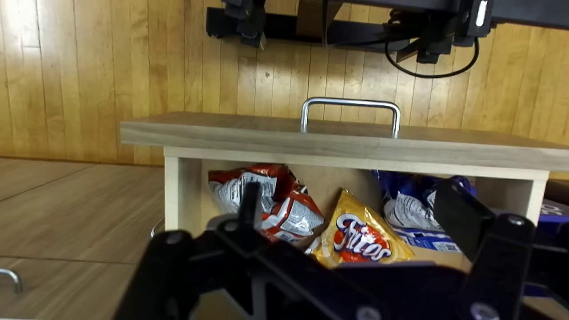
Give me the depth of the blue bag at (409, 209).
1) 13 inches 2) 24 inches

1)

how much further back is the spot at (489, 114) compared to the red bag at (289, 210)
1) 53 inches 2) 31 inches 3) 93 inches 4) 18 inches

2)

What's the distance between the spot at (106, 302) and the red bag at (289, 210)?
1) 10 inches 2) 5 inches 3) 23 inches

1)

What's the z-distance of the spot at (106, 302) from the camera?
1) 30 inches 2) 15 inches

2)

The spot at (529, 150): less than 6 inches from camera?
1) No 2) Yes

1)

Estimate the distance between the camera and the spot at (319, 137).
1) 5 inches 2) 25 inches 3) 2 inches 4) 11 inches

4)

